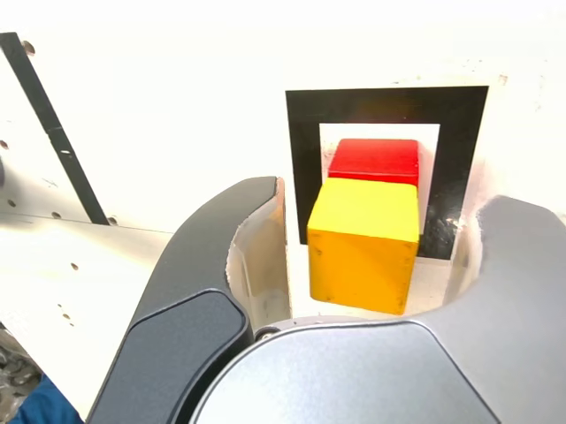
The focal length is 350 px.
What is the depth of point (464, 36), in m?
0.149
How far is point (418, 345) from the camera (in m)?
0.056
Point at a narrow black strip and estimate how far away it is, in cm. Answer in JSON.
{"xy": [44, 116], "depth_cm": 24.7}
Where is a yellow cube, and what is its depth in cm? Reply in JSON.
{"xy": [364, 233], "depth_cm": 12.5}
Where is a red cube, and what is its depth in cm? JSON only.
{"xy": [376, 161], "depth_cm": 16.4}
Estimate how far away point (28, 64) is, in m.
0.226
